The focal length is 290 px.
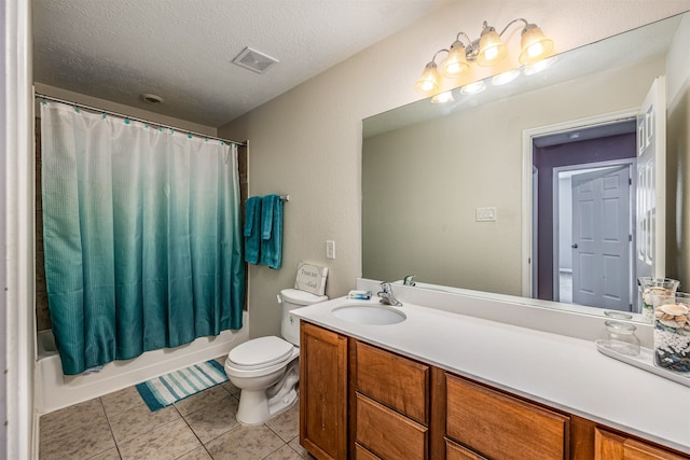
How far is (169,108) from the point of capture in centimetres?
270

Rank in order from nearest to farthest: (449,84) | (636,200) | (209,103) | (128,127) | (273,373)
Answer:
(636,200)
(449,84)
(273,373)
(128,127)
(209,103)

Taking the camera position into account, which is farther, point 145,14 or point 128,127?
point 128,127

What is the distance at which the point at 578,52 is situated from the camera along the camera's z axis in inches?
45.4

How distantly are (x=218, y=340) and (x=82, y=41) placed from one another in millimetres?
2396

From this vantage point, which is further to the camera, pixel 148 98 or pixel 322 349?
pixel 148 98

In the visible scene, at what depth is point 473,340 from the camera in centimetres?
112

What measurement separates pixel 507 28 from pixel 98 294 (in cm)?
287

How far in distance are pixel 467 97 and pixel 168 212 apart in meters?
2.26

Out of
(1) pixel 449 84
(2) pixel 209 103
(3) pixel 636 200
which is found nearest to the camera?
(3) pixel 636 200

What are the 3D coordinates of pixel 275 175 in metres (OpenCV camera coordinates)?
(-0.60, -0.48, 2.55)

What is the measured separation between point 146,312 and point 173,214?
78cm

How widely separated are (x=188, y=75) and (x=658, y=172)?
2.66m

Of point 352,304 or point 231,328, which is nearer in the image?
point 352,304

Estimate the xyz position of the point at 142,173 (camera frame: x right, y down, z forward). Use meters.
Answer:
(-1.54, -0.43, 2.24)

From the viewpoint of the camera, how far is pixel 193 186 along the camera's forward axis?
2.51 metres

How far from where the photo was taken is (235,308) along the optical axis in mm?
2766

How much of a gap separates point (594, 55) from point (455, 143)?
1.96ft

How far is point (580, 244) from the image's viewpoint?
1185 mm

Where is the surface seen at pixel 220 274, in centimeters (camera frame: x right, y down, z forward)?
(-114, 40, 268)

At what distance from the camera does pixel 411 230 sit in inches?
67.6

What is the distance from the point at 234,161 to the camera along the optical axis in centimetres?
277

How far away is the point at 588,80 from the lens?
3.77 feet
